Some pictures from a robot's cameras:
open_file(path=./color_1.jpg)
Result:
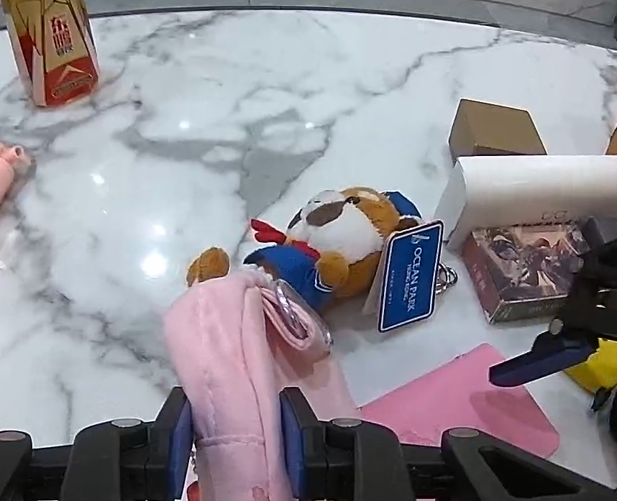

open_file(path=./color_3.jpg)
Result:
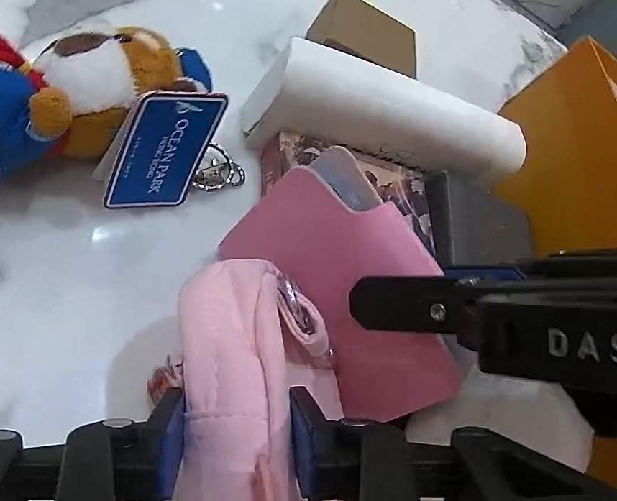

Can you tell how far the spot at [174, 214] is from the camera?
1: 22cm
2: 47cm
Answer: 1
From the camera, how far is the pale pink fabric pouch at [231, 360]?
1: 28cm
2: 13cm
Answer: 2
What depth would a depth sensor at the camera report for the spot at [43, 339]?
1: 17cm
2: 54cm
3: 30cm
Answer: 1
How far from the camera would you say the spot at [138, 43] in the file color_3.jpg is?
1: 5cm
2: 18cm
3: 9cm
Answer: 2
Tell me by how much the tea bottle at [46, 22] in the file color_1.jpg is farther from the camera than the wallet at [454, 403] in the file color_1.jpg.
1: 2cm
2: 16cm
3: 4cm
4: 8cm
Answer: 4
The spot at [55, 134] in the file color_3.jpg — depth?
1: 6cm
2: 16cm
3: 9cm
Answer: 2
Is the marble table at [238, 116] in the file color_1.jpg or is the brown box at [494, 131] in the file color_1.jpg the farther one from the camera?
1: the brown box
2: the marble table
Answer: 2
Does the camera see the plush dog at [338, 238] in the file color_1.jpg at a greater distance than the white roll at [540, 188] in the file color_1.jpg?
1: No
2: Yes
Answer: 1
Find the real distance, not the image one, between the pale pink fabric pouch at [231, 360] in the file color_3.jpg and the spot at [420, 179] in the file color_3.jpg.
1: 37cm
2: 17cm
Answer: 2
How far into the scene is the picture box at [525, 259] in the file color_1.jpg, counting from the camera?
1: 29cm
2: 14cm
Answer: 1
